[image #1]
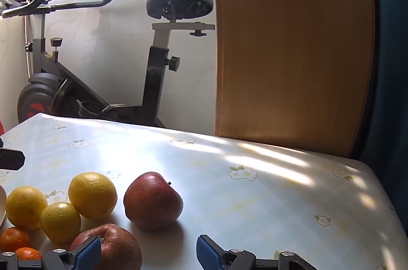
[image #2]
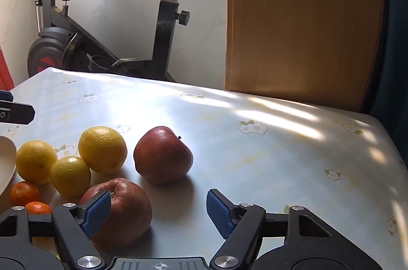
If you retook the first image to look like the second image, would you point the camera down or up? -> down
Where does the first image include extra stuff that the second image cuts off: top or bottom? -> top
